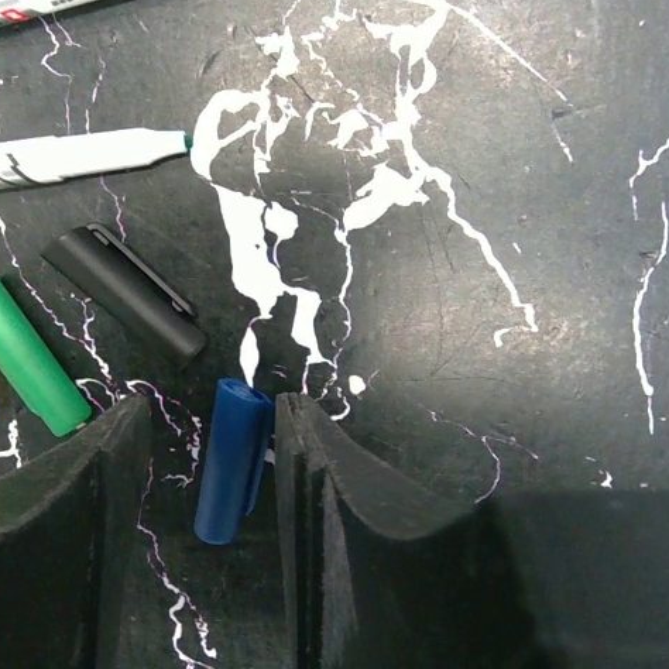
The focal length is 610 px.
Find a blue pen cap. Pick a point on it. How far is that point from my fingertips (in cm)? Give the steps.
Where the fingertips would meet: at (210, 407), depth: about 14.9 cm
Blue pen cap: at (242, 418), depth: about 14.5 cm
Ahead = object depth - fingertip depth = 14.5 - 14.9 = -0.4 cm
Right of the fingertips: about 0.8 cm
Down from the fingertips: about 0.2 cm
Total distance = sqrt(ahead^2 + right^2 + down^2) = sqrt((-0.4)^2 + 0.8^2 + 0.2^2) = 0.9 cm
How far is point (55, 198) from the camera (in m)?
0.144
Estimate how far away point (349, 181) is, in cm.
13.7
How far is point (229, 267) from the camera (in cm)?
14.5
